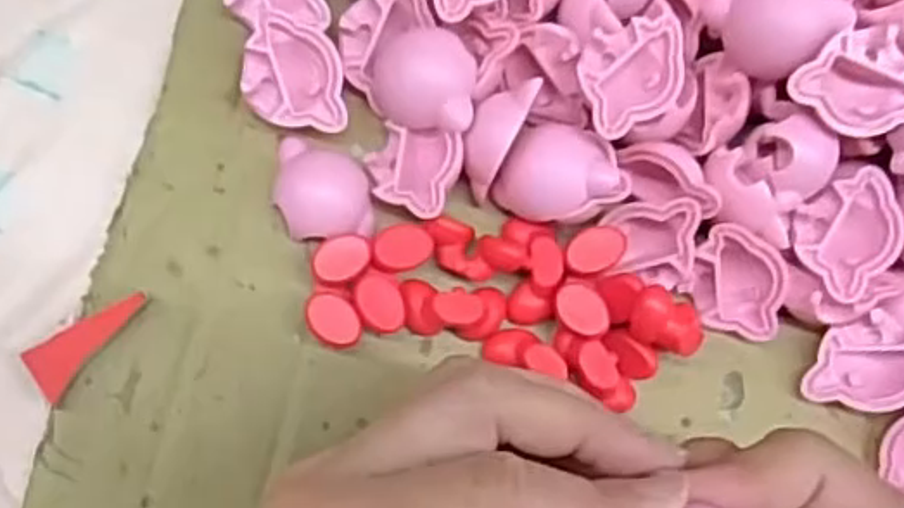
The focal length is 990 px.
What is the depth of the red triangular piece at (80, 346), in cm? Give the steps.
Endpoints: (28, 373), (148, 301)
True span ≈ 3.9 cm
Apparent span = √((148 - 28)² + (373 - 301)²) = 140 px
Depth = focal length · true span / apparent span = 990 · 3.9 / 140 = 27.6 cm
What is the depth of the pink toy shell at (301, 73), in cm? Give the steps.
Endpoints: (278, 16), (278, 127)
True span ≈ 3.2 cm
Apparent span = 127 - 16 = 111 px
Depth = focal length · true span / apparent span = 990 · 3.2 / 111 = 28.5 cm
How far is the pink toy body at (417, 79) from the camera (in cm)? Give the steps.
Endpoints: (369, 79), (476, 79)
True span ≈ 3.1 cm
Apparent span = 476 - 369 = 107 px
Depth = focal length · true span / apparent span = 990 · 3.1 / 107 = 28.7 cm
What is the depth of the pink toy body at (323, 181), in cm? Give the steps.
Endpoints: (307, 138), (307, 241)
True span ≈ 3.0 cm
Apparent span = 241 - 138 = 103 px
Depth = focal length · true span / apparent span = 990 · 3.0 / 103 = 28.8 cm
